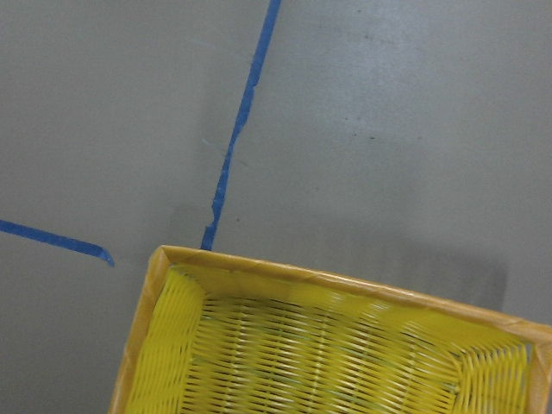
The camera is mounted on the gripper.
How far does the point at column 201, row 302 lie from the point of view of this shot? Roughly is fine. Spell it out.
thirty-three centimetres
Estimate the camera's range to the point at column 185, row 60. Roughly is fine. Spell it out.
thirty-seven centimetres
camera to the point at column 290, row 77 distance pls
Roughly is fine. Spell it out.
thirty-six centimetres
